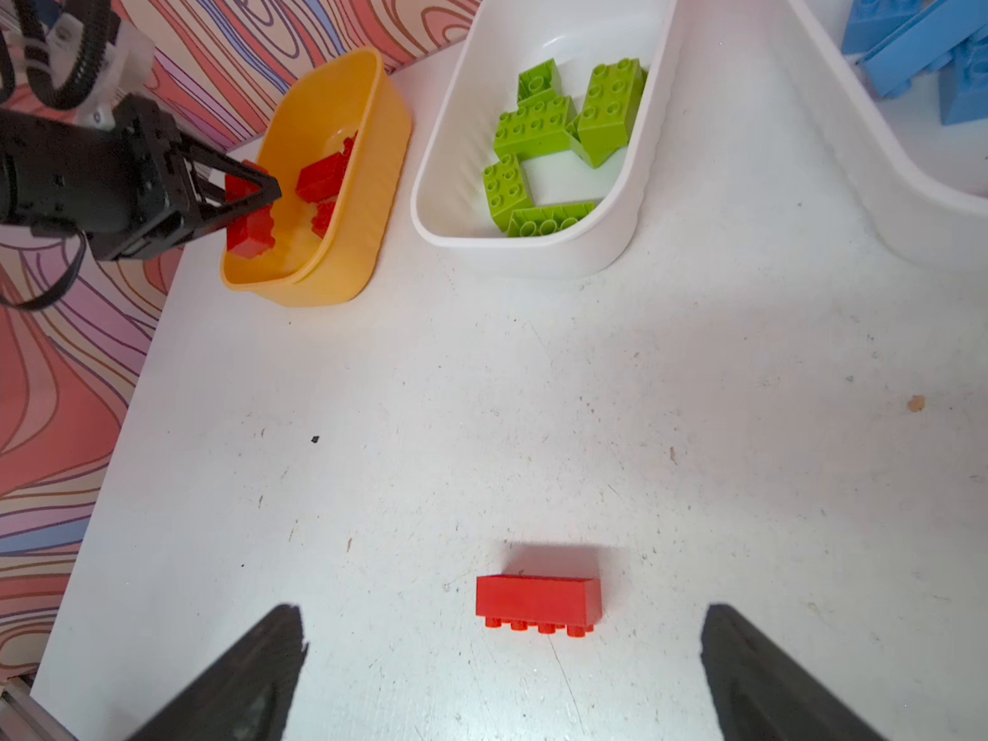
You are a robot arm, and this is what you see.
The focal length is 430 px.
toward the blue brick at column 916, row 49, the camera-relative depth direction for the lime green lego at column 531, row 134: closer
To get the blue brick at column 916, row 49 to the position of the red lego at column 549, row 602, move it in camera terms 18.0 centimeters left, 26.0 centimeters down and 1.1 centimeters forward.
The correct sideways move for the gripper to line up with the lime green lego at column 531, row 134 is to the right.
For the lime green lego at column 531, row 134 versus the red lego at column 549, row 602 in the camera frame, the vertical direction is up.
